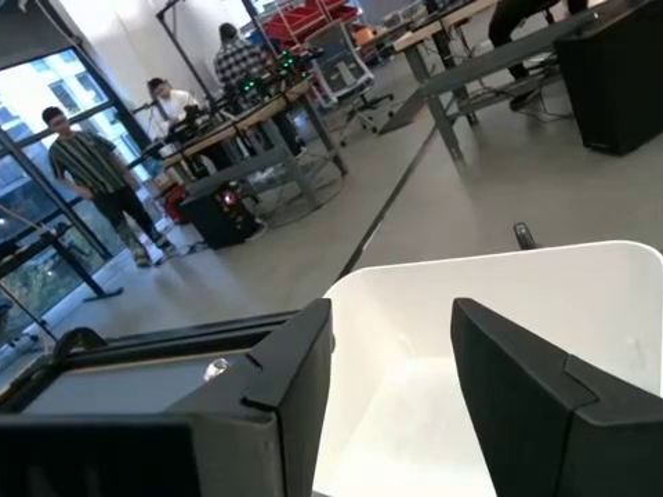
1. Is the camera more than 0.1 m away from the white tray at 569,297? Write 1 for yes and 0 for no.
1
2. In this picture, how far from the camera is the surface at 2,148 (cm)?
It's 346.1 cm away.
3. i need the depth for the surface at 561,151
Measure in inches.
Looks like 82.2 in.
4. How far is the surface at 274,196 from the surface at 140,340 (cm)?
I get 297.7 cm.
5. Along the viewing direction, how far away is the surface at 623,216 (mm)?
I'd say 1485 mm.
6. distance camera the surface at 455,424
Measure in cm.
Close to 24.7 cm.
